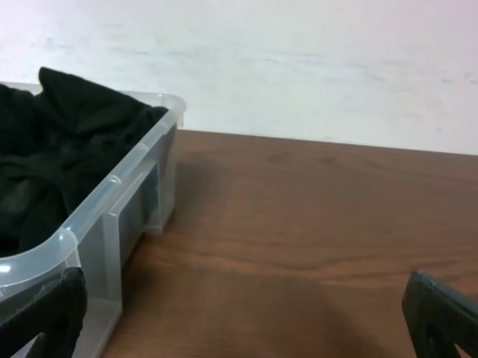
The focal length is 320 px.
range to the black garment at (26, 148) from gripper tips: 33 cm.
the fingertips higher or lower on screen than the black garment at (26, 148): Lower.
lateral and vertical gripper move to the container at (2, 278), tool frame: 11 cm to the left, 3 cm down.
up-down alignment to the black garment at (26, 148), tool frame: 4 cm down.
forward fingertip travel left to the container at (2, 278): 4 cm.
